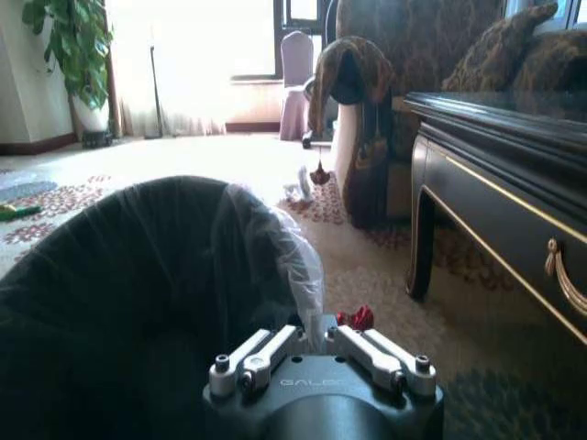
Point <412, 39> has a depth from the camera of 68.9 inches.
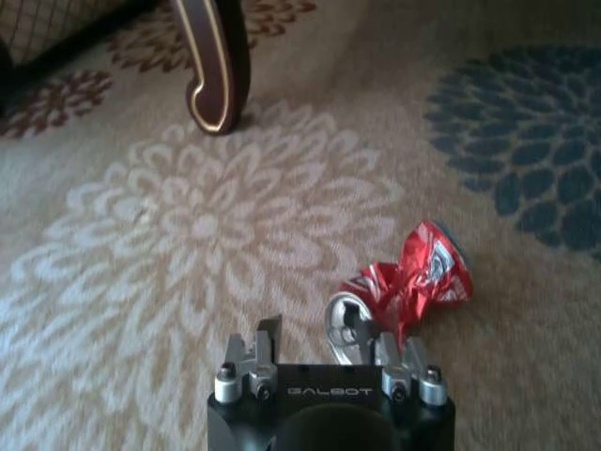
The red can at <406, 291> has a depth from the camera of 8.5 inches.
